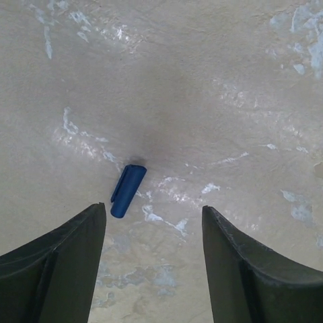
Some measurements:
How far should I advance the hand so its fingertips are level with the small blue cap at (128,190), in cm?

That'd be 3.9 centimeters.

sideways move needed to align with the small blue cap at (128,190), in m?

Roughly 0.019 meters left.

